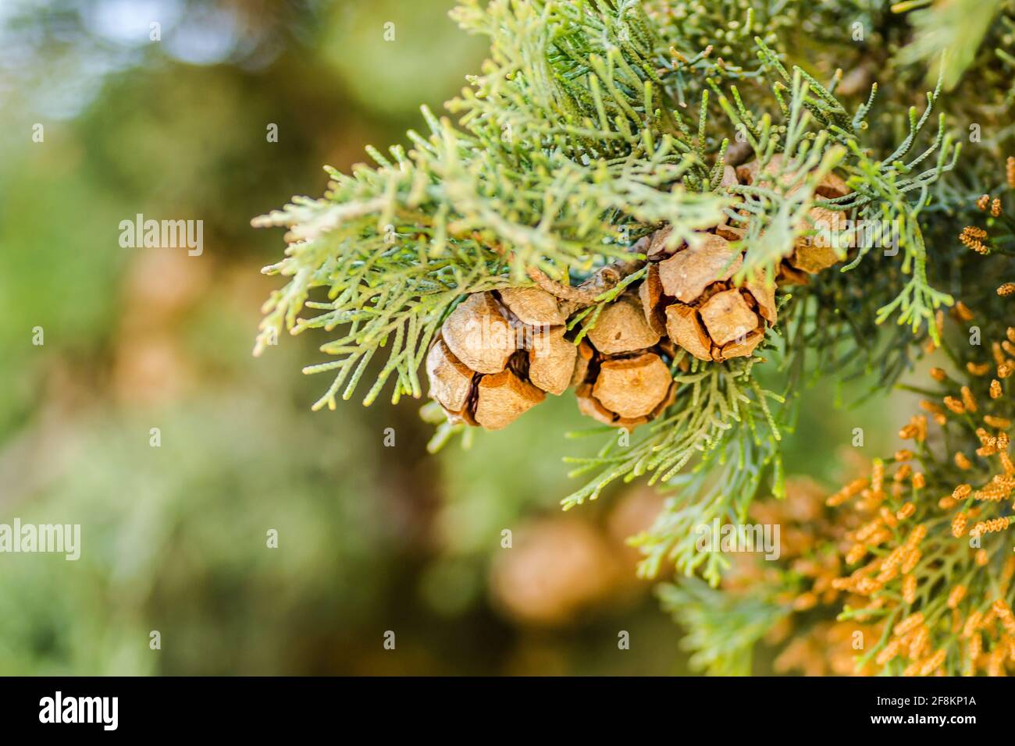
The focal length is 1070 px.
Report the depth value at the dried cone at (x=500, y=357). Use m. 0.200 metres.
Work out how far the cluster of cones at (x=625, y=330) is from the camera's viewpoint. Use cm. 20.7 centimetres.
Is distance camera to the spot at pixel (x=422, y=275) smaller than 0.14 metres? No.
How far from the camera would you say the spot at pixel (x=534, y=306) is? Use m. 0.201 metres.
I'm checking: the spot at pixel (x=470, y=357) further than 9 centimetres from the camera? Yes.
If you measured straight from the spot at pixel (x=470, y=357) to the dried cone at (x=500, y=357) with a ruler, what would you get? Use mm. 6 millimetres.
